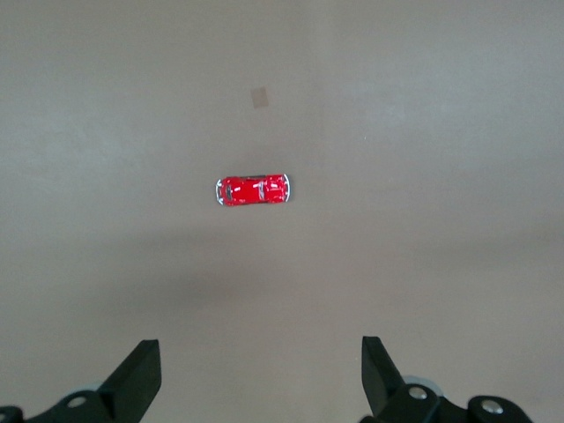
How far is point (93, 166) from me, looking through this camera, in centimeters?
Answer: about 55.8 centimeters
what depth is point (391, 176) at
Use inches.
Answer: about 21.5 inches
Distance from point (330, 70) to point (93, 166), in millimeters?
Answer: about 411 millimeters
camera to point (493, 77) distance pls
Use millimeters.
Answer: about 517 millimeters
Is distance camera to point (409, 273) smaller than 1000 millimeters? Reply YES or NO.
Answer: YES
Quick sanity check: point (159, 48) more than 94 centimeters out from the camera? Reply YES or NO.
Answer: NO
